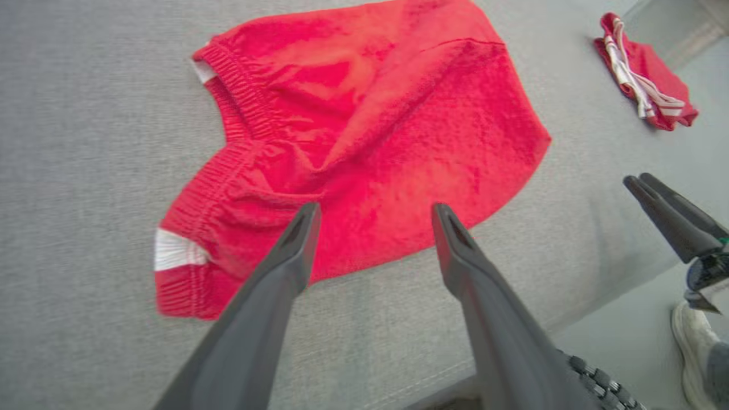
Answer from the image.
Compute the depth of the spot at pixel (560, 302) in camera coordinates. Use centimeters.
23.9 centimeters

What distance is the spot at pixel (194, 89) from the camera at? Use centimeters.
19.5 centimeters

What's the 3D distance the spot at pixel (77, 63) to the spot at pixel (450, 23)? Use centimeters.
25.9 centimeters

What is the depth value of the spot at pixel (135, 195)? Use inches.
6.3 inches

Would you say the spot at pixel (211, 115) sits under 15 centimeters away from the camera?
Nope

